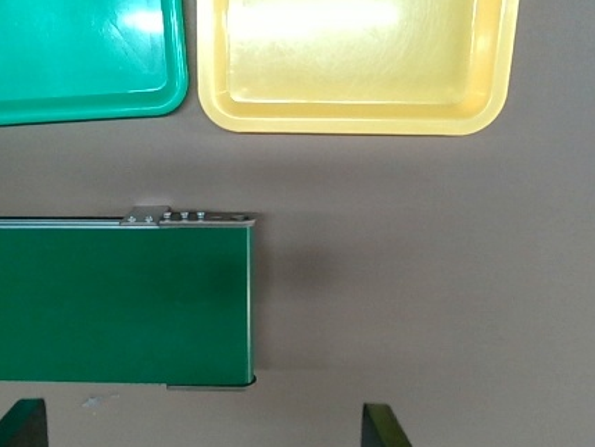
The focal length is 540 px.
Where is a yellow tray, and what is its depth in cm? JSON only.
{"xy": [359, 4], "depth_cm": 46.7}
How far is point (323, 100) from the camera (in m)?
0.490
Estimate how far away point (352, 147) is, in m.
0.499
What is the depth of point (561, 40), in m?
0.466
